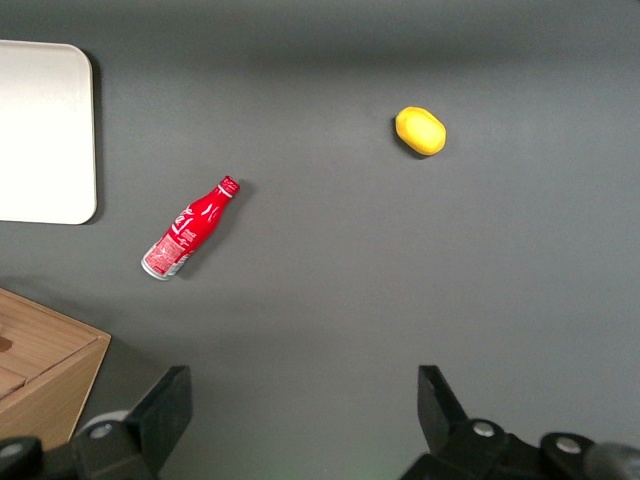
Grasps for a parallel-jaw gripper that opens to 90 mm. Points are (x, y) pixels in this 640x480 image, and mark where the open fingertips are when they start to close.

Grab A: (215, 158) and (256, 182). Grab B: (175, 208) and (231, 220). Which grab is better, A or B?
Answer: B

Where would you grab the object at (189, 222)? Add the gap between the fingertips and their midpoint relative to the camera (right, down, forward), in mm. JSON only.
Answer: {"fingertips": [[175, 212], [211, 244]], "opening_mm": 72, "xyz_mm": [-198, -18, 584]}

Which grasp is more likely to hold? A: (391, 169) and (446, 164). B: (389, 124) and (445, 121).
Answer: B

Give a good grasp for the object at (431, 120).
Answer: [[401, 150], [435, 113]]

